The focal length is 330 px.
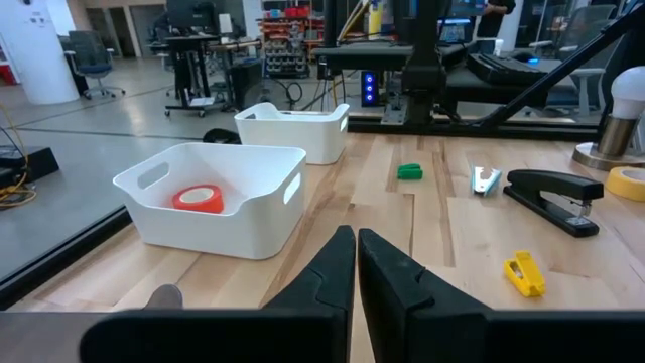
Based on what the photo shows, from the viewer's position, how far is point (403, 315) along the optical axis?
0.200 ft

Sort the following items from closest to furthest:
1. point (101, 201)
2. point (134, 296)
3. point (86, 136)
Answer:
point (134, 296)
point (101, 201)
point (86, 136)

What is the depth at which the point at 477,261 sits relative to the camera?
319mm

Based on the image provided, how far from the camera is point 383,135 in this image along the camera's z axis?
65.3 cm

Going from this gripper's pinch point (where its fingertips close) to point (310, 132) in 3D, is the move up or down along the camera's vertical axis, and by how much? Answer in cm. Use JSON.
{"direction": "up", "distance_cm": 10.5}

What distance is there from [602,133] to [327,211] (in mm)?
472

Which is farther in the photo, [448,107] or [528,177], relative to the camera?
[448,107]

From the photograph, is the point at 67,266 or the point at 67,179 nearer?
the point at 67,266

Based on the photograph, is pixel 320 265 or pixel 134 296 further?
pixel 134 296

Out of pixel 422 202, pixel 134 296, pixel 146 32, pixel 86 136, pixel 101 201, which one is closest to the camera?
pixel 134 296

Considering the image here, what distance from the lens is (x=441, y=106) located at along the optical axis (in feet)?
2.417

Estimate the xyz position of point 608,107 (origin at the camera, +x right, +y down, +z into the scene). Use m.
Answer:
(0.473, -0.129, 0.540)

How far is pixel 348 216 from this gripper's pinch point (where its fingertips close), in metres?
0.290

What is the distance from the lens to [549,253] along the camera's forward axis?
320mm

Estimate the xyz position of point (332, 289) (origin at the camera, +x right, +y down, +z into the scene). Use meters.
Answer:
(0.001, 0.021, 0.065)

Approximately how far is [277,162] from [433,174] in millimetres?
224

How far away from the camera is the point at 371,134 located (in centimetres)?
66.1

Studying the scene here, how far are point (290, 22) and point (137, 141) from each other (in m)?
1.842

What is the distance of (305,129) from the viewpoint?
541mm

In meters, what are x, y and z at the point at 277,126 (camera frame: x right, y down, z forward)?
(-0.081, -0.098, 0.552)

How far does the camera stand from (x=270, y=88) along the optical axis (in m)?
3.260

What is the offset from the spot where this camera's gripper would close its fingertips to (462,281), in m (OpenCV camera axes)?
(0.116, 0.071, 0.191)

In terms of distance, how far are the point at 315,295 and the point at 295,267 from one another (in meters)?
0.281

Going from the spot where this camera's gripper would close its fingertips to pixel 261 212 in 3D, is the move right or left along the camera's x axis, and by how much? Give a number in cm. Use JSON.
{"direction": "left", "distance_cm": 7.3}

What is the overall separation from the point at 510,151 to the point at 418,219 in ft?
0.891

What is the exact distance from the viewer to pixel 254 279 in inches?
12.73

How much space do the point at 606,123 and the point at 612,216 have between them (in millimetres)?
241
